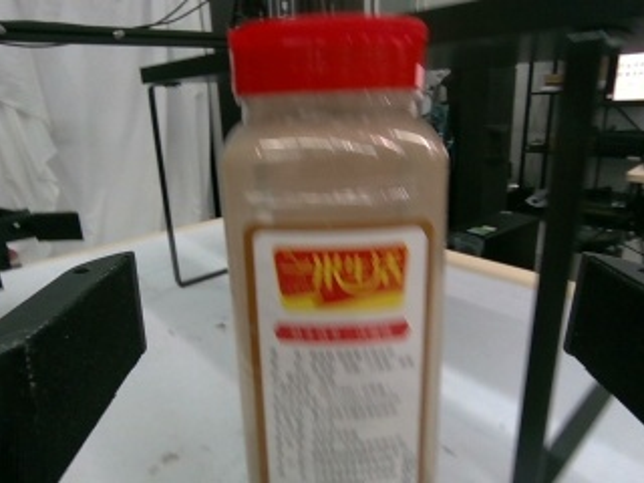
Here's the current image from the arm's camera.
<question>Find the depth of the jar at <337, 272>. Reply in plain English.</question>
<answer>The distance between the lens and the jar at <337, 272> is 12.7 centimetres.</answer>
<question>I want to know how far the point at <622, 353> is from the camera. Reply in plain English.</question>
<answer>The distance between the lens and the point at <622, 353> is 8.1 centimetres.</answer>
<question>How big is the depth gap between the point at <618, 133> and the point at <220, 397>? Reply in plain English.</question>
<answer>The extra depth of the point at <618, 133> over the point at <220, 397> is 226.5 centimetres.</answer>
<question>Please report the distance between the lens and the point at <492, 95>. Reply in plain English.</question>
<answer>As far as I can tell, the point at <492, 95> is 232.9 centimetres from the camera.</answer>
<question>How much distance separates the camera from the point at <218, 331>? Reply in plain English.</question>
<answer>The range from the camera to the point at <218, 331> is 36.7 centimetres.</answer>
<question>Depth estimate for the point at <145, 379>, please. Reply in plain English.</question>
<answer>From the lens, the point at <145, 379> is about 30.5 centimetres away.</answer>
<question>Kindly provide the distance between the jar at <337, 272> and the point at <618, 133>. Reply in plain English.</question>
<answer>The jar at <337, 272> and the point at <618, 133> are 303.3 centimetres apart.</answer>
